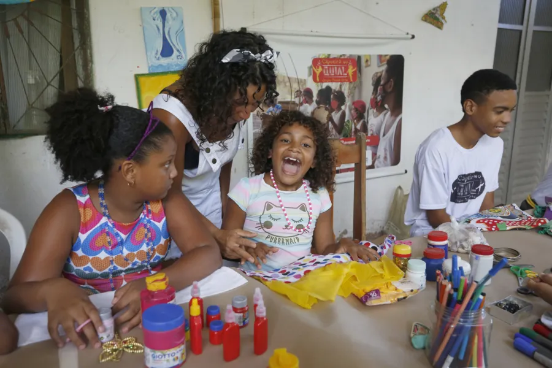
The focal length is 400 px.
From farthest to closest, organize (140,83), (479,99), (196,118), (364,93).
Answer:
1. (364,93)
2. (140,83)
3. (479,99)
4. (196,118)

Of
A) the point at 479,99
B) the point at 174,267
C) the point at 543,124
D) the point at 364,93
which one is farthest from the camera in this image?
the point at 543,124

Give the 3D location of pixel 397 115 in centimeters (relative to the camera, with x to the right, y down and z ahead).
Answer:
(107, -60, 356)

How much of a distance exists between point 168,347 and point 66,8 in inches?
86.9

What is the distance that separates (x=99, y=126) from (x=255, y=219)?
2.76 feet

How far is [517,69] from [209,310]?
4456 millimetres

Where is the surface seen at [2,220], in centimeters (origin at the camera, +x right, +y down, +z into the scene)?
(-94, 13, 138)

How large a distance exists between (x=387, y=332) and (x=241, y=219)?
97 cm

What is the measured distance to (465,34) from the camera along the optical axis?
3764 millimetres

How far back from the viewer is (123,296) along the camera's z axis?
39.8 inches

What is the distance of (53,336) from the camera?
0.90 m

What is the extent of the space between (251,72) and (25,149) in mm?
1612

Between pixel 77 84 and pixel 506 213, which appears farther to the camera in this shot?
pixel 77 84

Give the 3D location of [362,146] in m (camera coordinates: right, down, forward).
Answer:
(0.46, -0.20, 2.14)

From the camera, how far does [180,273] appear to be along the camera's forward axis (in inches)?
45.7

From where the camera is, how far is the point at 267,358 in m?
0.87

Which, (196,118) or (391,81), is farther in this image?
(391,81)

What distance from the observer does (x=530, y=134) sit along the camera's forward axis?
4.41 metres

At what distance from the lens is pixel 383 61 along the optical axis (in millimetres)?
3381

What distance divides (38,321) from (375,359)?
0.80 metres

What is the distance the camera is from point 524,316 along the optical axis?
3.51 feet

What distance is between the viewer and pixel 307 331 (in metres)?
0.96

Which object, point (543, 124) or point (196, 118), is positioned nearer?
point (196, 118)
